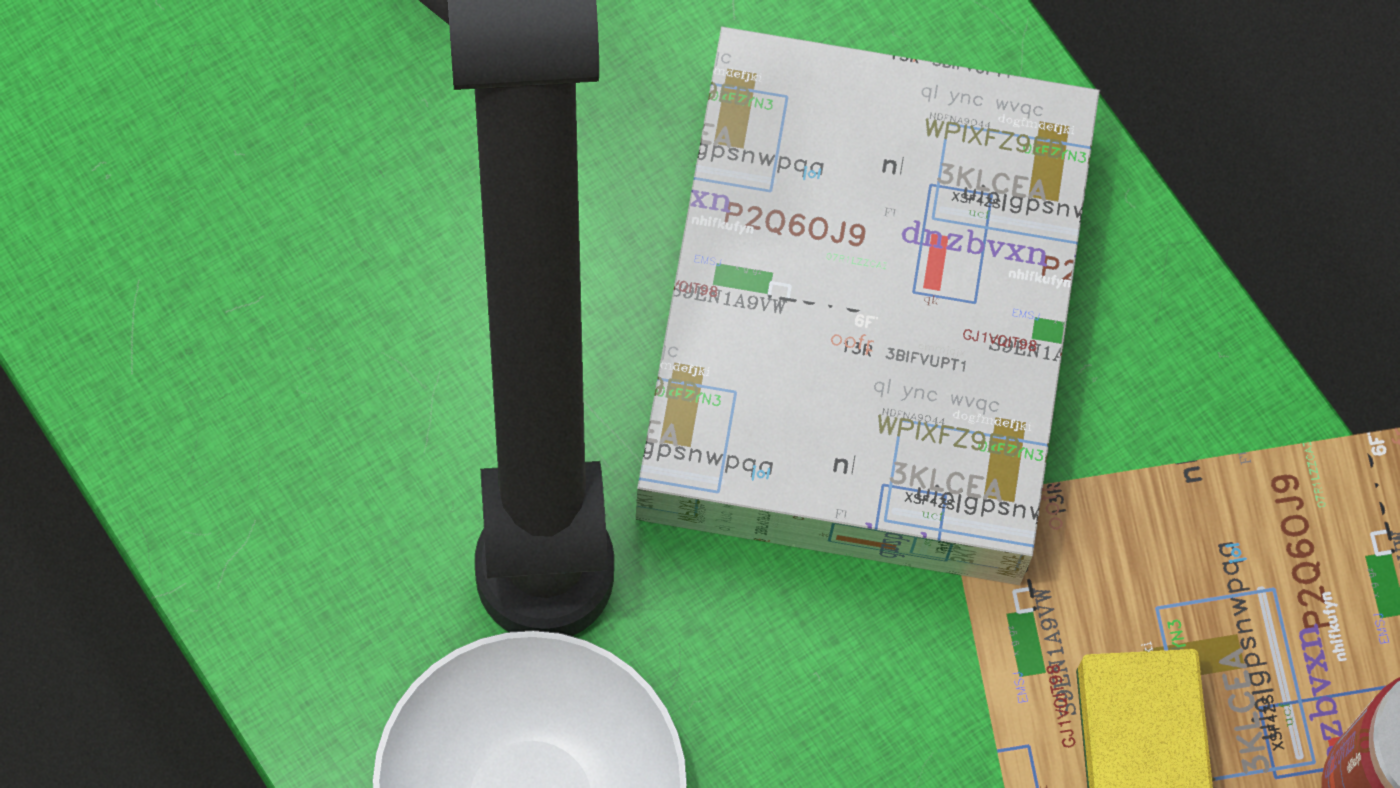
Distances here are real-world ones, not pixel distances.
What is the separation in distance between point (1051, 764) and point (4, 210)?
2.084 feet

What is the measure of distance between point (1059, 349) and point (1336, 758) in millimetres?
254

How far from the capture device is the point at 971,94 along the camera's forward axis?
194.9 cm

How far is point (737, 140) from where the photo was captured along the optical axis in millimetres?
1936

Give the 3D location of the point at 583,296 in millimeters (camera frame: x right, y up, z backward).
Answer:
(-63, 53, -1965)

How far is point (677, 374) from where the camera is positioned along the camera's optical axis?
189.3cm

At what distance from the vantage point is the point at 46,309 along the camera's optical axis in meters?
1.952

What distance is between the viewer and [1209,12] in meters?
2.735

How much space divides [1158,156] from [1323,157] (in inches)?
4.84

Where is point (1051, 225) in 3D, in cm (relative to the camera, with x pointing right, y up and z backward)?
(18.6, 8.9, -192.7)

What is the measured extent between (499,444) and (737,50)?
1.045 ft

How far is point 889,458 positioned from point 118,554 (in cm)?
86.0

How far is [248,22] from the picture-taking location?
2.010 m

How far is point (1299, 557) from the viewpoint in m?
1.932

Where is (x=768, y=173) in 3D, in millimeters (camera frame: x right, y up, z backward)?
(36, 117, -1931)

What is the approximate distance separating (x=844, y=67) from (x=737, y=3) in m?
0.101

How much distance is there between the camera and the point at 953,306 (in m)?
1.910

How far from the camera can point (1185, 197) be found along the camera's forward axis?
2.686 meters
